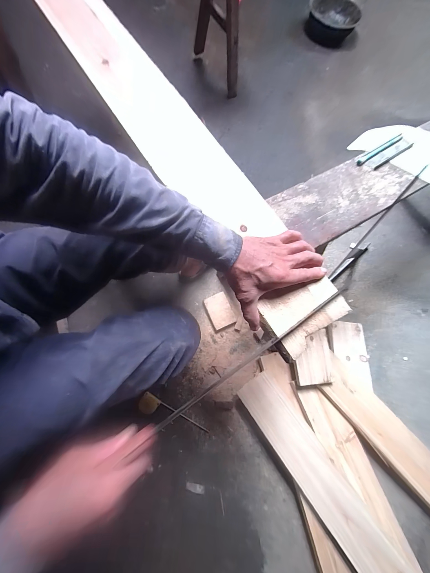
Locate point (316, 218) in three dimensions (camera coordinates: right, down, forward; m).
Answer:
(0.191, -0.129, 0.435)

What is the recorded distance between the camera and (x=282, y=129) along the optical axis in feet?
3.891

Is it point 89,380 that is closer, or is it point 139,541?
point 89,380

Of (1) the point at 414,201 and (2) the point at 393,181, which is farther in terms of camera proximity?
(1) the point at 414,201

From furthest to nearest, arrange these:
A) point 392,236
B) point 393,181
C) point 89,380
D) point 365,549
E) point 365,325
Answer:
point 392,236 > point 365,325 > point 365,549 > point 393,181 > point 89,380

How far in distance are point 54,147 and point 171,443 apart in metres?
0.794

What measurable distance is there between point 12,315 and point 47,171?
0.250 m

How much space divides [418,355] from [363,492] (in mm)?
505

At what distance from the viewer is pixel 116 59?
0.448 metres

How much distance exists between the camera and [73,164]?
235 millimetres

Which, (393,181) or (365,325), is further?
(365,325)

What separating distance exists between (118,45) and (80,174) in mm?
425

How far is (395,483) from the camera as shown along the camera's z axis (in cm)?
71.8

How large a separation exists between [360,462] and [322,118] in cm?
152.3

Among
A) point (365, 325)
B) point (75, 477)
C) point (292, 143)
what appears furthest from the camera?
point (292, 143)

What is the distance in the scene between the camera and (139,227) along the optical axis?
0.924 ft

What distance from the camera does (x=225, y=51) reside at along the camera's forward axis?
1.131 meters

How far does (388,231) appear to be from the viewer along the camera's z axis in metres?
1.043

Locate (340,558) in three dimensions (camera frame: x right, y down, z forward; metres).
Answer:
(0.338, 0.737, 0.623)

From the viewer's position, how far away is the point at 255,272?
1.049 feet

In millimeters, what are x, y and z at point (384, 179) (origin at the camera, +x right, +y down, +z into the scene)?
(357, -225, 484)

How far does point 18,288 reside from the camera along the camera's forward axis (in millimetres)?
367

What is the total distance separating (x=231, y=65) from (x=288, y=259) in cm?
127.4
